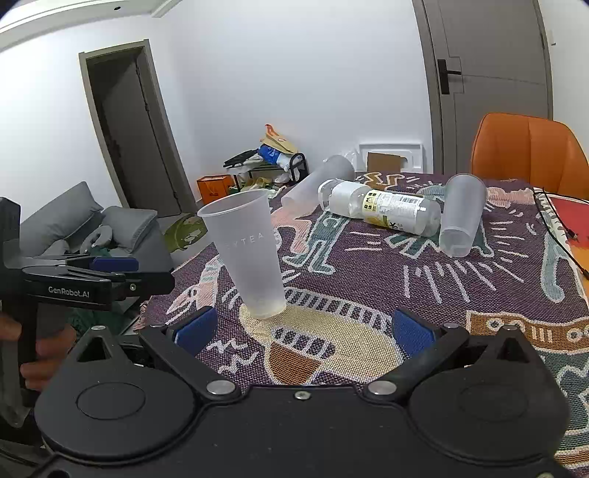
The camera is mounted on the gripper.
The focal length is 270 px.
- Checking: how far is point (217, 17) from my camera right now in inches?
- 65.4 in.
- Find the distance between point (91, 94) and the bottle at (383, 211). Use inches. Don't guess: give none if it isn't shown.
- About 104.0 in, straight-line.
